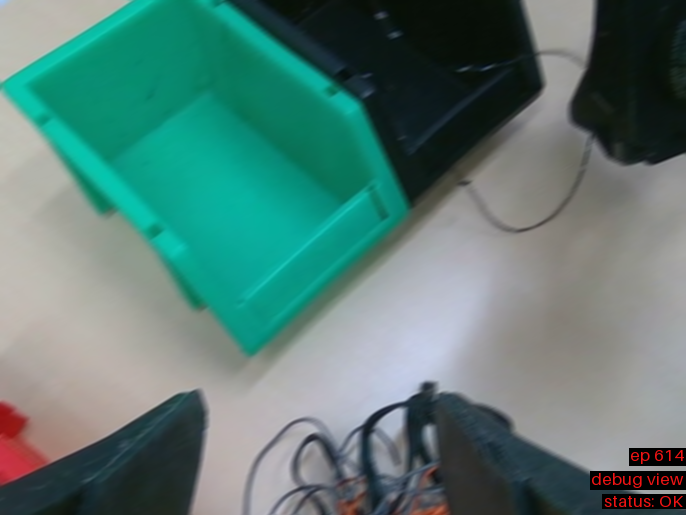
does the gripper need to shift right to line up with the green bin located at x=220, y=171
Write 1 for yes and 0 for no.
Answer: 0
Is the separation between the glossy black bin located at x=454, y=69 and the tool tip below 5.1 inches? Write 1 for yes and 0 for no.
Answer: 0
